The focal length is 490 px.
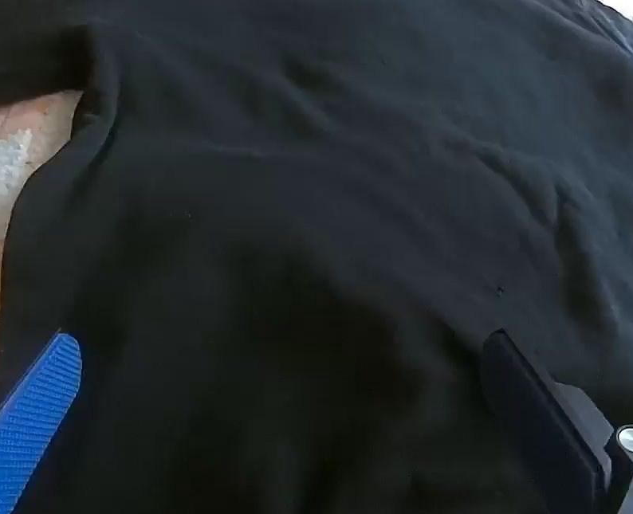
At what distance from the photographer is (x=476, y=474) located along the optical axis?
15.8 cm

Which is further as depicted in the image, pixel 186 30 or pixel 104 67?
pixel 186 30

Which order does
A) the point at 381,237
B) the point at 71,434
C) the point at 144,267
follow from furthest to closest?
the point at 381,237
the point at 144,267
the point at 71,434

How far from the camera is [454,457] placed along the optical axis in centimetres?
15.8

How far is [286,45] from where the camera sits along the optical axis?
245 mm

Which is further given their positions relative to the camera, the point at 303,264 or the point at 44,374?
the point at 303,264

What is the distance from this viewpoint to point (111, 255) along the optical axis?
0.16 meters

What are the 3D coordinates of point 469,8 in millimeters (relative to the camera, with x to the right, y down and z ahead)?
(110, -169, 298)

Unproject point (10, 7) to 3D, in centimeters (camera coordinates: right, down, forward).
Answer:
(-18.1, -14.5, 22.3)

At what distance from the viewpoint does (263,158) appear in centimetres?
19.6

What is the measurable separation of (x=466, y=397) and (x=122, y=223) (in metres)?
0.14

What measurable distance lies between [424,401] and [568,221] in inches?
4.83

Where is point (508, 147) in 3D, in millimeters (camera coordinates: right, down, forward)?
(101, -55, 239)

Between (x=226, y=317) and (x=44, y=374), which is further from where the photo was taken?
(x=226, y=317)

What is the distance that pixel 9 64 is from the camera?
205 mm

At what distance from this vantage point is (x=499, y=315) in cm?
18.1

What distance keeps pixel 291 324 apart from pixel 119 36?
0.542ft

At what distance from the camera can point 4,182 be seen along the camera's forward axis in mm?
184

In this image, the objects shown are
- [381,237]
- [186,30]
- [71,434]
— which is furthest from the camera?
[186,30]

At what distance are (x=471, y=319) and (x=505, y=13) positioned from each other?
9.85 inches

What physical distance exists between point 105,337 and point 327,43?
19.3 centimetres

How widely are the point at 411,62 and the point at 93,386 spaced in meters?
0.23

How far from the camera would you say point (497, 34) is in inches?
11.40
